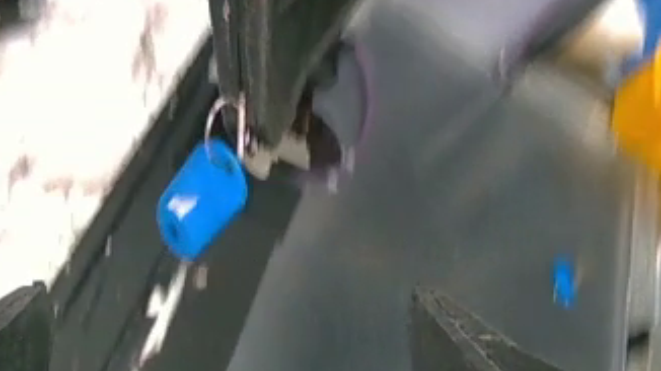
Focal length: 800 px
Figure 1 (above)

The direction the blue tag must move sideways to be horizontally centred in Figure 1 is right.
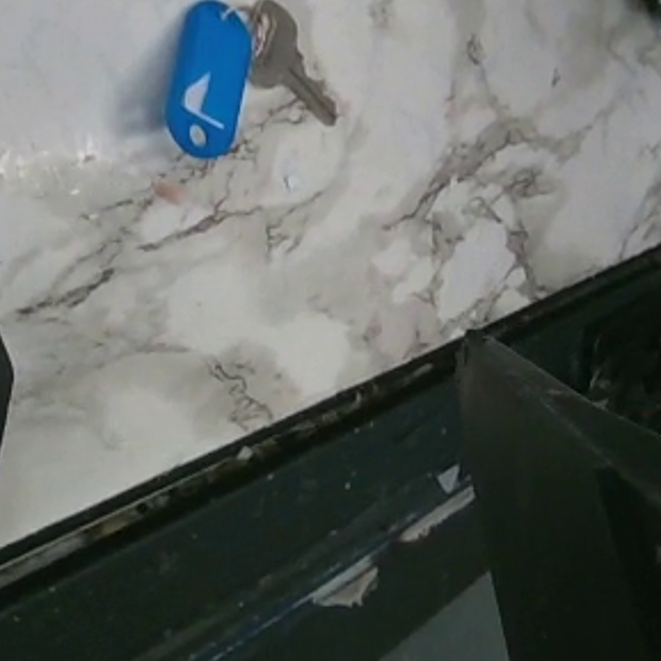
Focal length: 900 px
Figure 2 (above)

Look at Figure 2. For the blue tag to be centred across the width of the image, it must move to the right.
